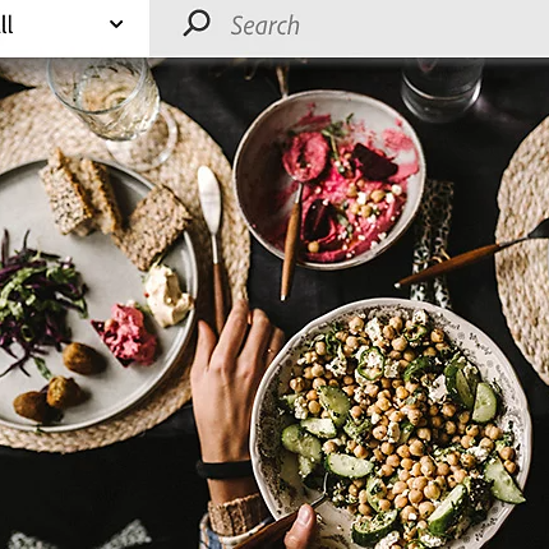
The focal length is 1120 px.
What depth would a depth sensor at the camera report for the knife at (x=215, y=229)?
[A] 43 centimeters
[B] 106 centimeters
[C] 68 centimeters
B
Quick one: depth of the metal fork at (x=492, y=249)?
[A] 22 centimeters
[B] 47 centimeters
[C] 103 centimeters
C
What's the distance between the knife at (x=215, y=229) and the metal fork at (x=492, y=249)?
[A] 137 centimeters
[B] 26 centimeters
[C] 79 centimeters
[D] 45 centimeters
B
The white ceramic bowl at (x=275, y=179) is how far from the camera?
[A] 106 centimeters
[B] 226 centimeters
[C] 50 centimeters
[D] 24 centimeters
A
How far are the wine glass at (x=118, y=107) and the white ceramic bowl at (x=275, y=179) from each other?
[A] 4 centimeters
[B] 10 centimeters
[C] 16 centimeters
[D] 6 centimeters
C
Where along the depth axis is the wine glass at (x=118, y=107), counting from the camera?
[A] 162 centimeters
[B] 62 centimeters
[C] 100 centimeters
C
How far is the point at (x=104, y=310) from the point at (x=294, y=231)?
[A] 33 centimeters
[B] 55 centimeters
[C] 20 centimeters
C
